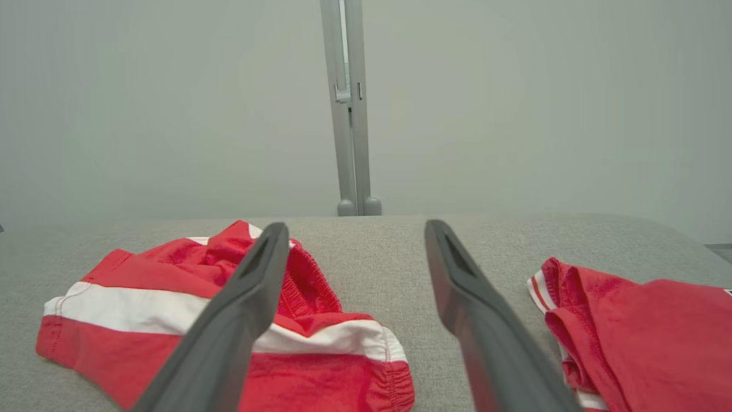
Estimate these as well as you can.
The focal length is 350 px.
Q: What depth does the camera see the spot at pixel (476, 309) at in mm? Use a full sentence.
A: Measured from the camera, the spot at pixel (476, 309) is 79mm away.
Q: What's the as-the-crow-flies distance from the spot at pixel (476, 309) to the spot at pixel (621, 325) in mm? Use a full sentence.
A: The segment joining the spot at pixel (476, 309) and the spot at pixel (621, 325) has a length of 230mm.
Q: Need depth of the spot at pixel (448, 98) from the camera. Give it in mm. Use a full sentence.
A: From the lens, the spot at pixel (448, 98) is about 634mm away.
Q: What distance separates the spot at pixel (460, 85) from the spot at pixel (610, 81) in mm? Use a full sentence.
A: The spot at pixel (460, 85) and the spot at pixel (610, 81) sit about 254mm from each other.
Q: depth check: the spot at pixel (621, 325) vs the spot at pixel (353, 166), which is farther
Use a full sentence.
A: Of the spot at pixel (621, 325) and the spot at pixel (353, 166), the camera is farther from the spot at pixel (353, 166).
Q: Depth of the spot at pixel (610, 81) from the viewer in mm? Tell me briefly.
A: The depth of the spot at pixel (610, 81) is 609mm.
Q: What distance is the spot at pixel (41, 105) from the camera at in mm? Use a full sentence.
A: In camera coordinates, the spot at pixel (41, 105) has a depth of 657mm.
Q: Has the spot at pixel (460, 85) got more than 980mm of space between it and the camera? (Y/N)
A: N
